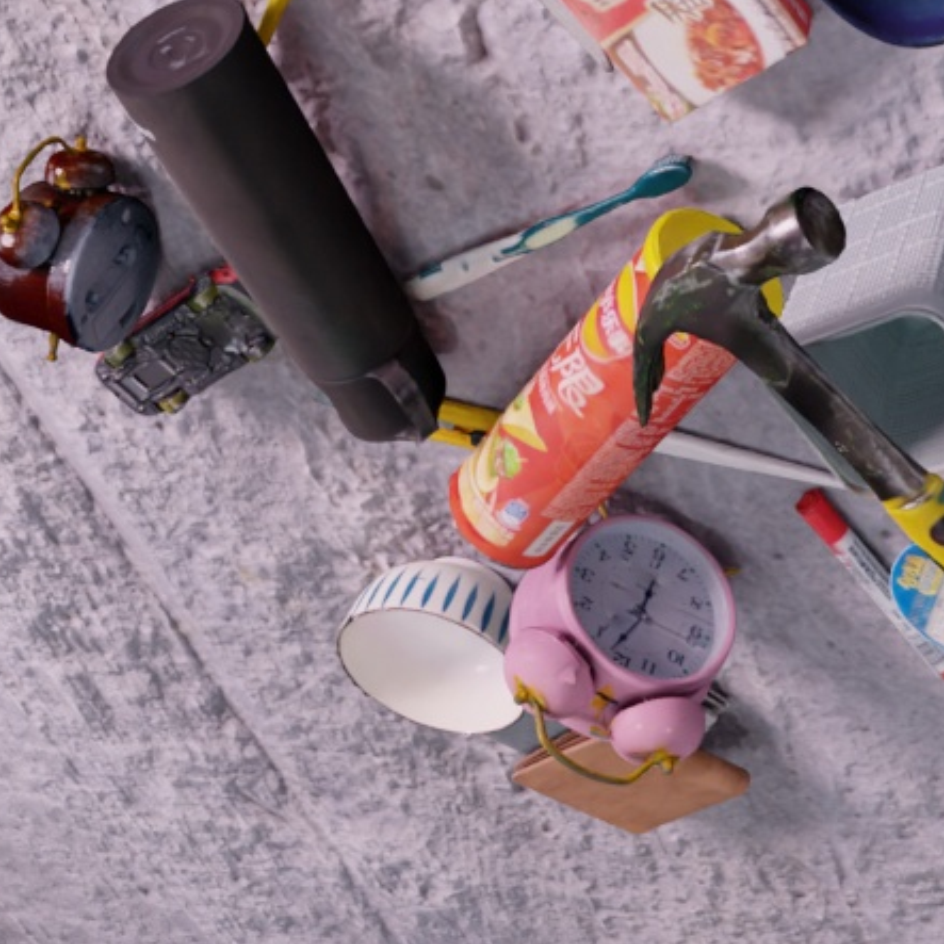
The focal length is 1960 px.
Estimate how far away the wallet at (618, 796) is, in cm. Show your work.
Opposite edges: (515, 765), (745, 793)
Physical span across the line of sight ≈ 14.0 cm
Span in pixels = √((745 − 515)² + (793 − 765)²) = 232 px
Depth = focal length × physical span ÷ span in pixels = 1960 × 14.0 ÷ 232 = 118.3 cm
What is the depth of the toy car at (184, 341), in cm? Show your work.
Opposite edges: (113, 394), (250, 301)
Physical span across the line of sight ≈ 8.8 cm
Span in pixels = √((250 − 113)² + (394 − 301)²) = 166 px
Depth = focal length × physical span ÷ span in pixels = 1960 × 8.8 ÷ 166 = 103.9 cm
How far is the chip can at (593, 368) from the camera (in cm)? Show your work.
Opposite edges: (741, 224), (479, 552)
Physical span across the line of sight ≈ 20.3 cm
Span in pixels = √((741 − 479)² + (552 − 224)²) = 420 px
Depth = focal length × physical span ÷ span in pixels = 1960 × 20.3 ÷ 420 = 94.7 cm
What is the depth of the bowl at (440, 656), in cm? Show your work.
Opposite edges: (336, 640), (505, 640)
Physical span across the line of sight ≈ 9.8 cm
Span in pixels = 505 − 336 = 169 px
Depth = focal length × physical span ÷ span in pixels = 1960 × 9.8 ÷ 169 = 113.7 cm
